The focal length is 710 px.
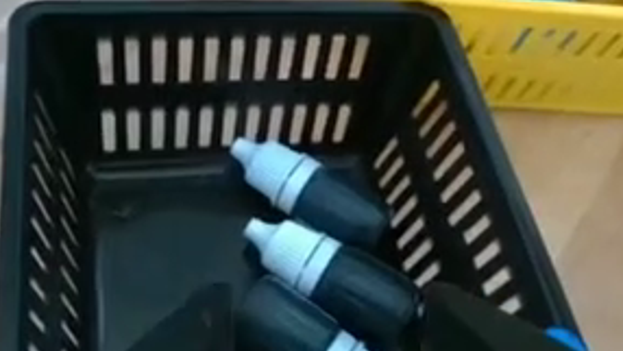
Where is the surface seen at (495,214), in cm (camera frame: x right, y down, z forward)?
(4.2, 0.9, 16.6)

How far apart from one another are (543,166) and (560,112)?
26mm

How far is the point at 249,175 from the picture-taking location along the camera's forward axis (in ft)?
0.662

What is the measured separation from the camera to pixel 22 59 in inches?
6.10

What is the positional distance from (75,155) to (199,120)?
0.036 m

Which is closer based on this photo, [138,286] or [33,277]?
[33,277]

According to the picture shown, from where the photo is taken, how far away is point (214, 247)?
197mm

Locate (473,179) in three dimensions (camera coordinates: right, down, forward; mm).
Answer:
(39, 1, 173)

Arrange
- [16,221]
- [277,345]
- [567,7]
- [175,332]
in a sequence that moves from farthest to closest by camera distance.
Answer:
[567,7] > [277,345] > [16,221] > [175,332]

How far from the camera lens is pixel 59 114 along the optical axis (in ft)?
0.579

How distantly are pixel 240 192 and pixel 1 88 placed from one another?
0.082 m

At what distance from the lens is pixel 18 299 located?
12.6 cm

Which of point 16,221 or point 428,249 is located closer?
point 16,221

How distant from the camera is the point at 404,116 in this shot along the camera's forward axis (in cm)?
20.2

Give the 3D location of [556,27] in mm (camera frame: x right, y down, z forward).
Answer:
(70, -42, 208)

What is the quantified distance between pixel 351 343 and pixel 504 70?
0.105m

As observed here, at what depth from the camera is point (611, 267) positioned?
0.732 ft

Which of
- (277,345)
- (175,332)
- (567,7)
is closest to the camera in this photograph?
(175,332)

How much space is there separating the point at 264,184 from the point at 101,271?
0.051m

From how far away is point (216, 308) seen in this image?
9.4cm

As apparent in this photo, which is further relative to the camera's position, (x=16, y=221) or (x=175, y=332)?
(x=16, y=221)

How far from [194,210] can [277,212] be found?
0.024m

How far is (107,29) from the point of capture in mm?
172
